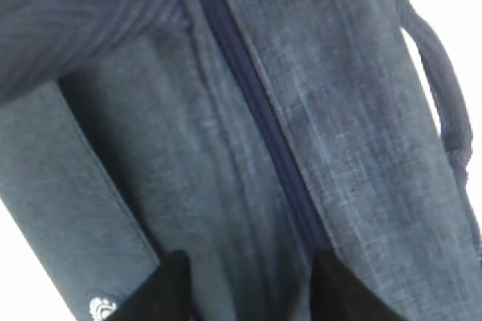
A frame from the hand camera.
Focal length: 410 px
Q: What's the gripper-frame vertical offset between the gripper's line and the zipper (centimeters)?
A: Up by 1.6 cm
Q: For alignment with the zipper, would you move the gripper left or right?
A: Right
